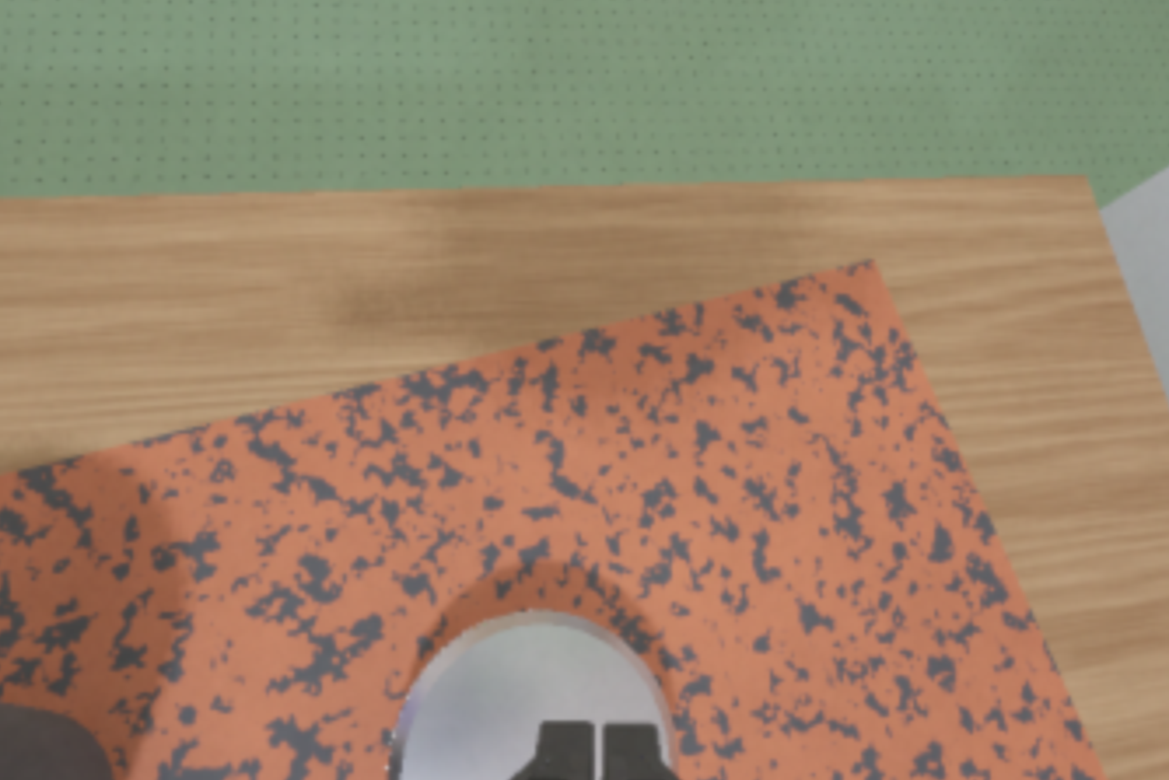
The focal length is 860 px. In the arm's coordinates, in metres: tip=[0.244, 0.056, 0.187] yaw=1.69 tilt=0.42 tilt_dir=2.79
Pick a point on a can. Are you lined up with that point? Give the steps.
Can: pixel (502, 711)
Spot straight below the gripper: (518, 699)
Gap right in the image ≈ -0.004 m
Gap up in the image ≈ -0.003 m
Image right, in the arm's axes = (cos(yaw), sin(yaw)) = (cos(1.69), sin(1.69)) = (-0.119, 0.993)
Image up, in the arm's axes = (-sin(yaw), cos(yaw)) = (-0.993, -0.119)
Move = gap right * image right + gap up * image up = -0.004 * (-0.119, 0.993) + (-0.003) * (-0.993, -0.119) = (0.003, -0.004) m
New position = tip + move = (0.244, 0.056) + (0.003, -0.004) = (0.247, 0.052) m
Length of the move = sqrt(0.003^2 + (-0.004)^2) = 0.005 m
Lined up (within 0.02 m)? 0.005 < 0.02, so yes
